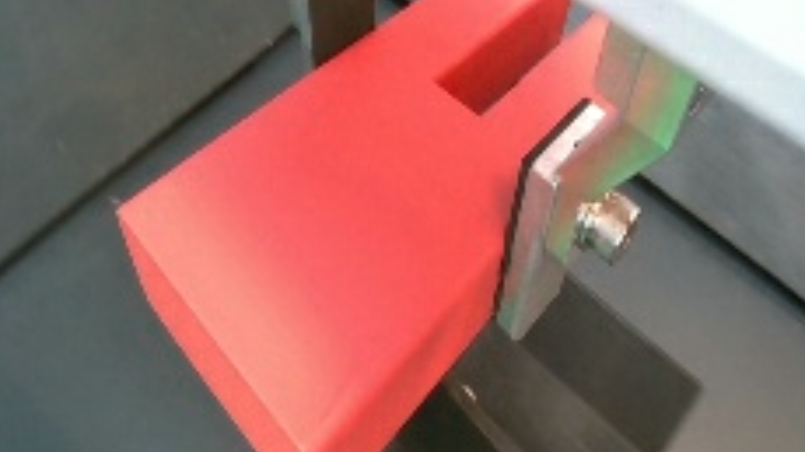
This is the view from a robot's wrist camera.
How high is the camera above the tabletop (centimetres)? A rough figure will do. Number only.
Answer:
27
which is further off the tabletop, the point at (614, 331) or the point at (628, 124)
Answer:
point at (628, 124)
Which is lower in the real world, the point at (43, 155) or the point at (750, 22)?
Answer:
point at (43, 155)
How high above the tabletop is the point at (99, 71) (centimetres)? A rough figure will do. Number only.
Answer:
4
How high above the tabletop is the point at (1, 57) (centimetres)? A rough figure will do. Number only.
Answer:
6
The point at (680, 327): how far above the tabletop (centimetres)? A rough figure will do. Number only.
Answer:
0
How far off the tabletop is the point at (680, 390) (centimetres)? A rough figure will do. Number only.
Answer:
3
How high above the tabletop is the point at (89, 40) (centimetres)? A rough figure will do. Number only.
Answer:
5
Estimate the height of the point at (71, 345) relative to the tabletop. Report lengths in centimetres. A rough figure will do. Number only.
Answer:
0
